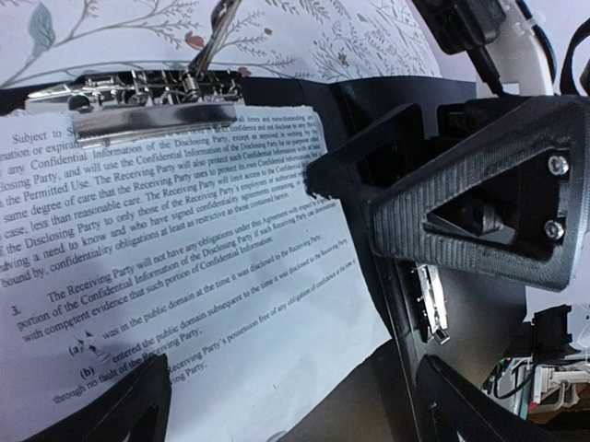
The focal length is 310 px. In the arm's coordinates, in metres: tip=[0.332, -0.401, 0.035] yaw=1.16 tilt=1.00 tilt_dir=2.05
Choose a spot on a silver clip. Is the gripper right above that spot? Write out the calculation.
Silver clip: pixel (153, 106)
Spot straight below the gripper: (238, 361)
Gap right in the picture ≈ -0.047 m
Gap up in the picture ≈ 0.095 m
Picture right, in the arm's axes = (cos(yaw), sin(yaw)) = (cos(1.16), sin(1.16)) = (0.399, 0.917)
Picture up, in the arm's axes = (-sin(yaw), cos(yaw)) = (-0.917, 0.399)
Move = gap right × picture right + gap up × picture up = -0.047 × (0.399, 0.917) + 0.095 × (-0.917, 0.399) = (-0.106, -0.005) m
New position = tip + move = (0.332, -0.401) + (-0.106, -0.005) = (0.226, -0.406) m
Distance to move = √((-0.106)² + (-0.005)²) = 0.106 m
Lined up (within 0.02 m)? 0.106 ≥ 0.02, so no
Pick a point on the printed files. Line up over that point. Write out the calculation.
Printed files: pixel (184, 268)
Spot straight below the gripper: (238, 361)
Gap right in the picture ≈ -0.024 m
Gap up in the picture ≈ 0.037 m
Picture right, in the arm's axes = (cos(yaw), sin(yaw)) = (cos(1.16), sin(1.16)) = (0.399, 0.917)
Picture up, in the arm's axes = (-sin(yaw), cos(yaw)) = (-0.917, 0.399)
Move = gap right × picture right + gap up × picture up = -0.024 × (0.399, 0.917) + 0.037 × (-0.917, 0.399) = (-0.044, -0.007) m
New position = tip + move = (0.332, -0.401) + (-0.044, -0.007) = (0.288, -0.408) m
Distance to move = √((-0.044)² + (-0.007)²) = 0.045 m
Lined up before moving (within 0.02 m)? 0.045 ≥ 0.02, so no
